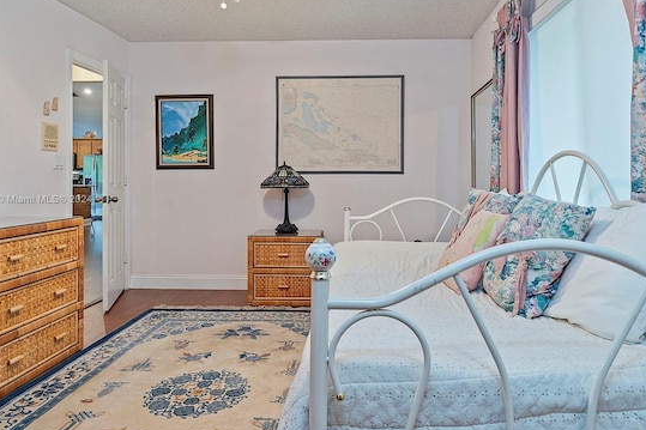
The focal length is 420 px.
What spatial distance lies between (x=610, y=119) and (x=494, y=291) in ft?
3.21

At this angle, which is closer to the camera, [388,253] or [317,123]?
[388,253]

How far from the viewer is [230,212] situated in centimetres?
401

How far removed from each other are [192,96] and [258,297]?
198cm

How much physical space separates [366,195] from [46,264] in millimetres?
2557

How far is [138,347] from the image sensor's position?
8.43 feet

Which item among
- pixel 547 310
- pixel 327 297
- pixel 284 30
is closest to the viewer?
pixel 327 297

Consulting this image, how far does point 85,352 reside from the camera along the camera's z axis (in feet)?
8.17

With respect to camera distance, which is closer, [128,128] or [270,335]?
[270,335]

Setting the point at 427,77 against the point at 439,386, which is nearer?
the point at 439,386

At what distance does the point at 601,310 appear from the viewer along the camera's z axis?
117 centimetres

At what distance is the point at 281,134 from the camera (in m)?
3.92

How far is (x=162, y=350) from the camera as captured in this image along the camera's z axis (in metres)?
2.54

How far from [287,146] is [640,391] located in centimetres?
333

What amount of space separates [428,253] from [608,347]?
1352 mm

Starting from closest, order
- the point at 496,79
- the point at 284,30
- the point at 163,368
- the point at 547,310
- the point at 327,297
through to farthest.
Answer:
the point at 327,297, the point at 547,310, the point at 163,368, the point at 496,79, the point at 284,30

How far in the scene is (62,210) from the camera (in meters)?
3.15

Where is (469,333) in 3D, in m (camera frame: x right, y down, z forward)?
(0.39, 0.32, 1.16)

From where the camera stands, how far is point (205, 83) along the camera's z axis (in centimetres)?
396

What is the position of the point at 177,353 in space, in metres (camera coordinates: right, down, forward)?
(-0.84, 0.80, 2.49)

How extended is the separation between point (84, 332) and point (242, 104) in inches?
89.6

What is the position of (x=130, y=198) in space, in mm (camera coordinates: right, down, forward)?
(-1836, -162, 4029)

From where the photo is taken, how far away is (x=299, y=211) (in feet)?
13.1
